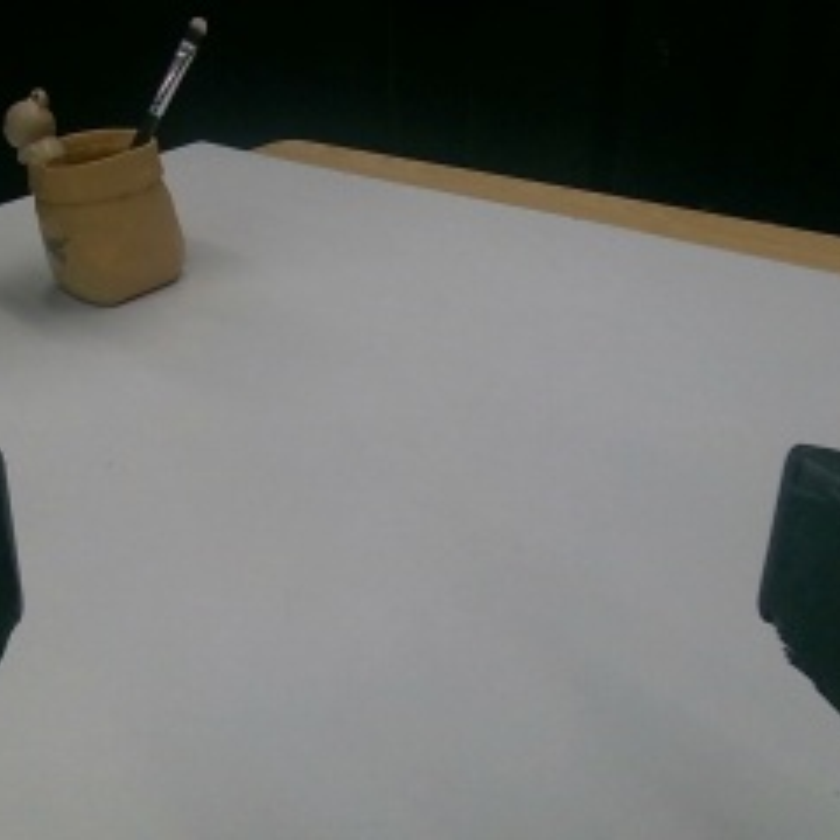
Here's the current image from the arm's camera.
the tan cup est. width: 0.069m.
